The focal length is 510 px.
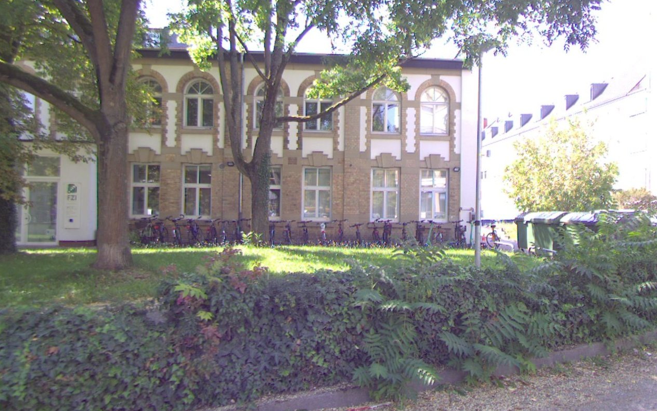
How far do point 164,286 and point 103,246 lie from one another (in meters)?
1.90

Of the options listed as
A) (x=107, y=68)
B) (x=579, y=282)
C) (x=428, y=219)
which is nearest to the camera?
(x=579, y=282)

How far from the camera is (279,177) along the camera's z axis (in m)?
22.0

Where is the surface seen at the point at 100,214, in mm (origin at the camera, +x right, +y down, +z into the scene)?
(-3782, 148, 8968)

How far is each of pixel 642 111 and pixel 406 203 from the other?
112ft

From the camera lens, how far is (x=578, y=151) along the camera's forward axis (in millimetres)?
33786

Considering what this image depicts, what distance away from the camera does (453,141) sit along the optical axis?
21.7 meters

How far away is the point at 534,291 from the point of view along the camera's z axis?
5.08 meters

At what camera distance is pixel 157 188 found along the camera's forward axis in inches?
863

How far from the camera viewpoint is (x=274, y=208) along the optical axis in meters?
25.6

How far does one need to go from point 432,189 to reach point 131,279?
15.7 metres

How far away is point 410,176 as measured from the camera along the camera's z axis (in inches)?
854

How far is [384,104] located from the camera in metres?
22.0

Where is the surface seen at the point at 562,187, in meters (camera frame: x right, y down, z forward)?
(16.33, -1.19, 34.35)

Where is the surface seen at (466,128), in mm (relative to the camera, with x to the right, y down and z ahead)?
(5950, -3180, 21548)

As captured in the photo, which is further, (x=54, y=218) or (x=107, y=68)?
(x=54, y=218)

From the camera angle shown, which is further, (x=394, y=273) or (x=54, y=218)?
(x=54, y=218)

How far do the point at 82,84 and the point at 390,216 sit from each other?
12519 millimetres

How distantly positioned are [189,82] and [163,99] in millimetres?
1260

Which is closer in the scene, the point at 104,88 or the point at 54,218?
the point at 104,88

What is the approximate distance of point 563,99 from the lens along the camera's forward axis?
192ft

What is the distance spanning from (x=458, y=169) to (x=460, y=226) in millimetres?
2951

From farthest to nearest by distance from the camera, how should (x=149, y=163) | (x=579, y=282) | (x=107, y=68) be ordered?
(x=149, y=163) > (x=107, y=68) > (x=579, y=282)
